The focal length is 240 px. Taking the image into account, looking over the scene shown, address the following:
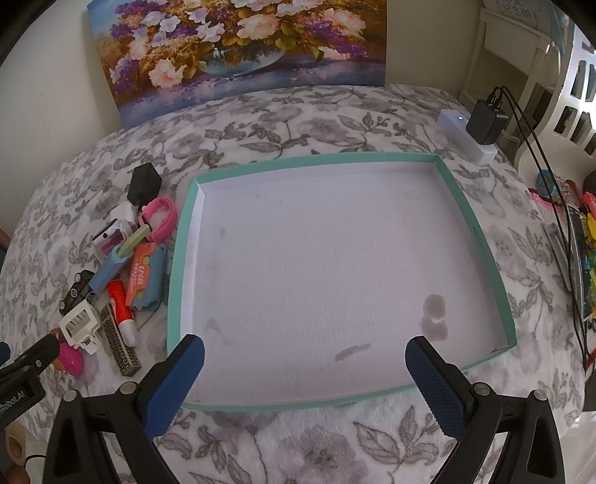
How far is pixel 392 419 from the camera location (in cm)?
14.4

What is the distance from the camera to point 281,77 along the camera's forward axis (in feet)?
1.333

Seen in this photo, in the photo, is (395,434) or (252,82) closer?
(395,434)

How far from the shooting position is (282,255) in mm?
225

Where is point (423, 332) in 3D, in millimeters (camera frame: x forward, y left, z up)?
(178, -109, -76)

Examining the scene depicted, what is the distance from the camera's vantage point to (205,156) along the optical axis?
0.318 meters

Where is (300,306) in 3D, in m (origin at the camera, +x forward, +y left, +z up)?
(0.199, -0.002, -0.054)

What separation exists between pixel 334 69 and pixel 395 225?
369 mm

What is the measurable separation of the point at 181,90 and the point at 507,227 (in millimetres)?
623

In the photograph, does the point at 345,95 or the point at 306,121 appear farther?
the point at 345,95

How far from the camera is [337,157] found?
0.839 feet

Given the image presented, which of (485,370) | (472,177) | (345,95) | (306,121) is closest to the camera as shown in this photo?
(485,370)

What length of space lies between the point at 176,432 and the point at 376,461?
0.176 metres

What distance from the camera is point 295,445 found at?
140 mm

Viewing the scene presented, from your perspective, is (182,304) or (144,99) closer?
(182,304)

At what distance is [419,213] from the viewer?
240 mm

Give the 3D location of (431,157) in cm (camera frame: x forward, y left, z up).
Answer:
(25.3, -16.2, 10.7)

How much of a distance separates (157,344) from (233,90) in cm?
47.2

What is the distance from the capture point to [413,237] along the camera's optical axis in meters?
0.226

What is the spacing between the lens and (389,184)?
0.861ft

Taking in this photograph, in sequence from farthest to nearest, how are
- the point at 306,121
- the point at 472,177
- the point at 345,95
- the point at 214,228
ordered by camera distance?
the point at 345,95
the point at 306,121
the point at 472,177
the point at 214,228

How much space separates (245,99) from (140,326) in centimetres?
42.7

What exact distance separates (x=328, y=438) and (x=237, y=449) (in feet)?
0.251
